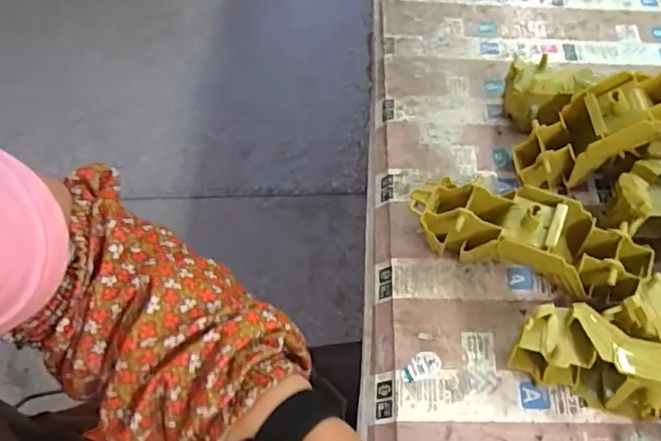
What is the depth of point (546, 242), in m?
0.393
